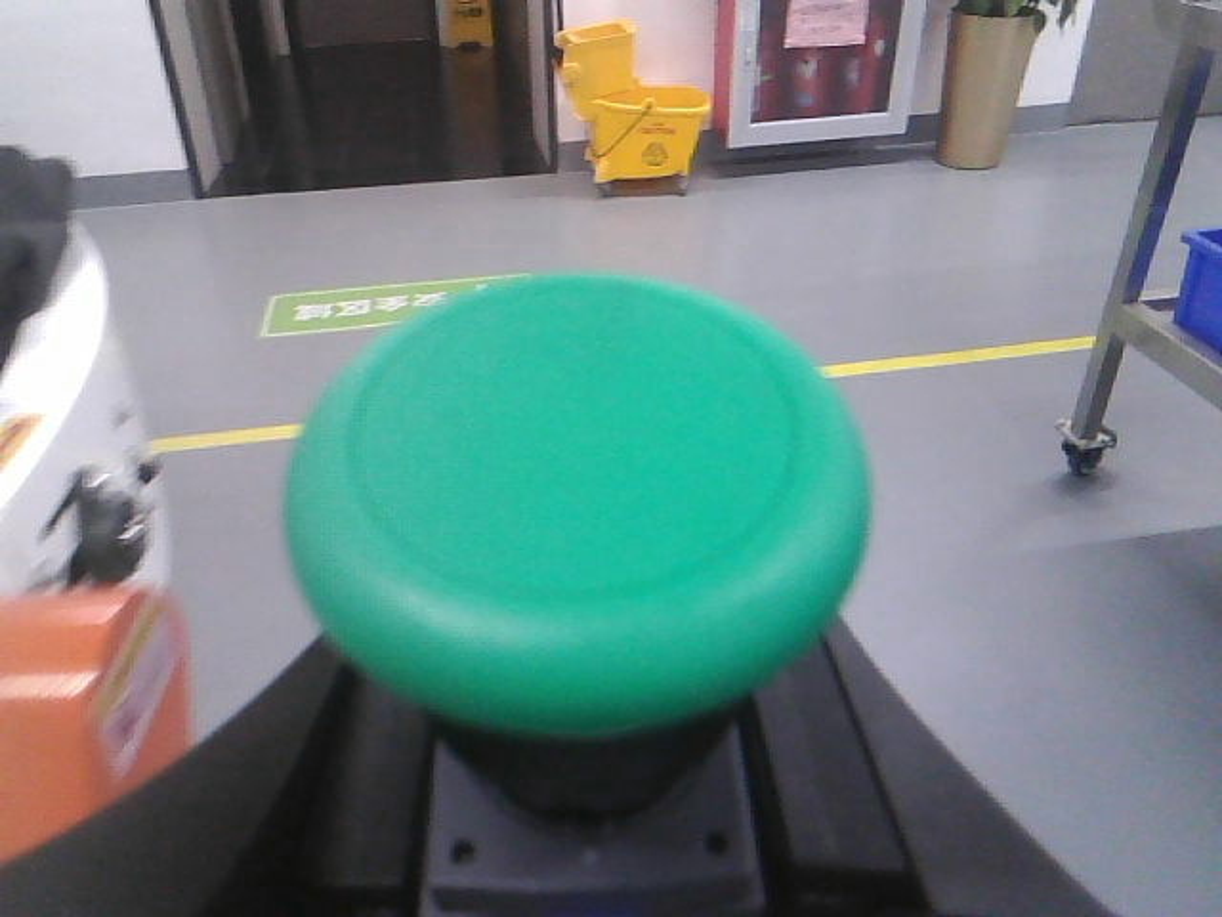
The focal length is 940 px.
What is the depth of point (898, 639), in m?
1.57
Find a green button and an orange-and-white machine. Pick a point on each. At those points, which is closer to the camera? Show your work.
Green button: at (577, 493), depth ≈ 7.3 cm
Orange-and-white machine: at (77, 652), depth ≈ 49.1 cm
Compare the depths: 7.3 < 49.1
Answer: green button
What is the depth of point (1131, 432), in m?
2.04
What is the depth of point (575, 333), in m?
0.09
